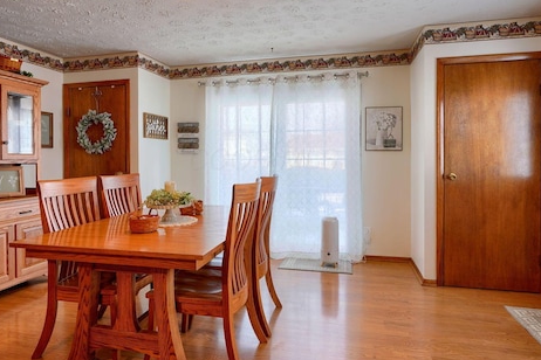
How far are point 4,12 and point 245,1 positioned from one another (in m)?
1.92

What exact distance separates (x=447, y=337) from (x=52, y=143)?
4.18 m

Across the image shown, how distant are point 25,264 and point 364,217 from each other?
11.0 ft

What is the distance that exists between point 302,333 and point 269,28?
250cm

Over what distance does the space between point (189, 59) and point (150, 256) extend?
311 cm

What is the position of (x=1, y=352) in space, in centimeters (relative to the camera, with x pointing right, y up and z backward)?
(-160, -102, -215)

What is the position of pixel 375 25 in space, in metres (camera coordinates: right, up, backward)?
(0.92, 1.38, -3.07)

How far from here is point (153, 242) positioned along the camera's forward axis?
1777mm

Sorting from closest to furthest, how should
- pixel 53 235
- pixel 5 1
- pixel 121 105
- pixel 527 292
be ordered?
pixel 53 235 < pixel 5 1 < pixel 527 292 < pixel 121 105

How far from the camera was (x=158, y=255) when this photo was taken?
5.22 feet

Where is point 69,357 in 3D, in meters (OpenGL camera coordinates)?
(-1.07, -0.94, -1.93)

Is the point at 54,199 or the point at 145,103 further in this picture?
the point at 145,103

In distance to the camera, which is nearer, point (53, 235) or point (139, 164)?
point (53, 235)

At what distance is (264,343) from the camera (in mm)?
2265

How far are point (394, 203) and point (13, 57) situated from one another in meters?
4.20

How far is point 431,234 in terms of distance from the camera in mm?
3263

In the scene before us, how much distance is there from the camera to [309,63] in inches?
160

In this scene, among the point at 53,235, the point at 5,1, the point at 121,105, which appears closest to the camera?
the point at 53,235

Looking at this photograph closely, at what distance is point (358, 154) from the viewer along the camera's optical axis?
12.9ft

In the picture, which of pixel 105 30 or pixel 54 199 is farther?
pixel 105 30

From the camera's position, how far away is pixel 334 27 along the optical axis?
3.13 meters

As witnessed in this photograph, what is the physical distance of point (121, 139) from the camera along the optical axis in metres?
3.91

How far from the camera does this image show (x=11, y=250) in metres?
2.93
